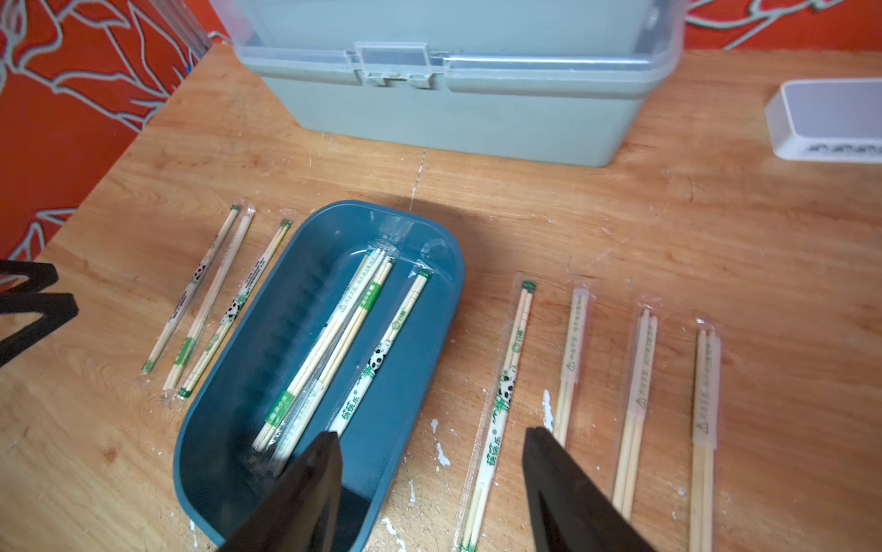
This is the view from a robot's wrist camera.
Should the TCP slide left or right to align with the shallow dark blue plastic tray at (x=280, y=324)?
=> Left
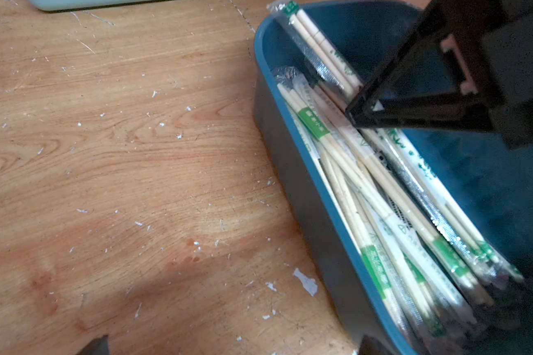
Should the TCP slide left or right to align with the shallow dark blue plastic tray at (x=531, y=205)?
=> Right
